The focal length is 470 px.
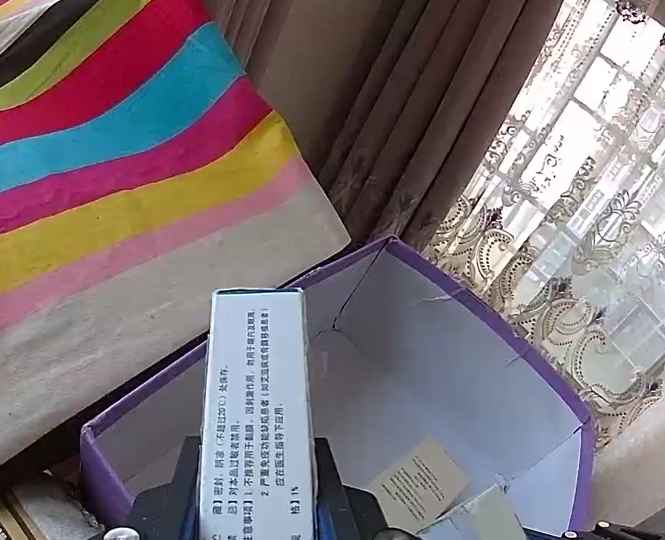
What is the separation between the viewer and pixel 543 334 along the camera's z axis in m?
1.039

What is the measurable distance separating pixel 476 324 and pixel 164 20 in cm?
38.7

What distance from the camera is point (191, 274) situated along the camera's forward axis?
0.265m

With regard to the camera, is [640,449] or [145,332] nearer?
[145,332]

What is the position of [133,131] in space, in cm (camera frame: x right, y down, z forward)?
(-16.2, -12.1, 36.1)

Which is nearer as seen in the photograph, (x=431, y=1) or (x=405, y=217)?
(x=431, y=1)

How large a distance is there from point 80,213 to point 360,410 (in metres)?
0.268

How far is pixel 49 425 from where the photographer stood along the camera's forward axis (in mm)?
160

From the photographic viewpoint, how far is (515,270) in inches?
41.09

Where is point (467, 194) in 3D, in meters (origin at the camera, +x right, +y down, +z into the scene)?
(0.325, -0.182, 1.085)

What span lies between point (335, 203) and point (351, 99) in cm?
23.9

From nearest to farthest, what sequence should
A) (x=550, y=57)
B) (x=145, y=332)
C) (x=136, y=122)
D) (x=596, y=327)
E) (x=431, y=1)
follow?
(x=145, y=332) < (x=136, y=122) < (x=431, y=1) < (x=550, y=57) < (x=596, y=327)

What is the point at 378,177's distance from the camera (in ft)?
3.252

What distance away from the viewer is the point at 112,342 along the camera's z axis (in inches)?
8.06

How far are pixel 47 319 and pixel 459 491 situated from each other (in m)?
0.284

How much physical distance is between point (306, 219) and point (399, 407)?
18.5 centimetres

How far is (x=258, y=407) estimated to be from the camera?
0.347 ft

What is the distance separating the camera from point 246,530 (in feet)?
0.274

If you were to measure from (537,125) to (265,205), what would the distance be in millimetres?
829

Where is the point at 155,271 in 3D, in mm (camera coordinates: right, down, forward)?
(-100, -1, 254)

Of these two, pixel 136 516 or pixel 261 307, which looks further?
pixel 261 307

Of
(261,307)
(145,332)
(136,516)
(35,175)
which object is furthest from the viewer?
(35,175)

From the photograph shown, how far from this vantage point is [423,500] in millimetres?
279
